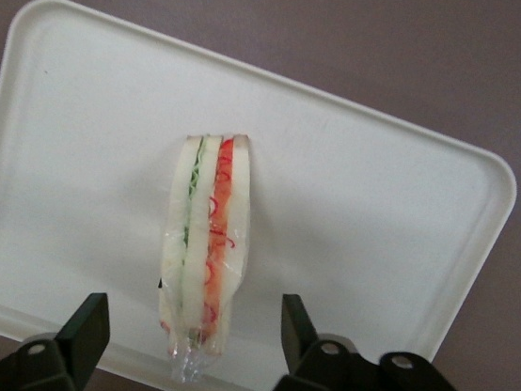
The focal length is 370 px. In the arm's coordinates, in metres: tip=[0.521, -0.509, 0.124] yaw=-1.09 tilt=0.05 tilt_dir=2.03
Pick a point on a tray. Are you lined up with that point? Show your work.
Tray: pixel (379, 213)
Spot straight below the gripper: (205, 272)
Gap right in the image ≈ 0.123 m
Gap up in the image ≈ 0.014 m
Image right, in the arm's axes = (cos(yaw), sin(yaw)) = (cos(-1.09), sin(-1.09)) = (0.462, -0.887)
Image up, in the arm's axes = (-sin(yaw), cos(yaw)) = (0.887, 0.462)
Move = gap right × image right + gap up × image up = 0.123 × (0.462, -0.887) + 0.014 × (0.887, 0.462) = (0.069, -0.103) m
New position = tip + move = (0.521, -0.509) + (0.069, -0.103) = (0.590, -0.612) m
Length of the move = √(0.069² + (-0.103)²) = 0.124 m
Lined up (within 0.02 m)? 0.124 ≥ 0.02, so no
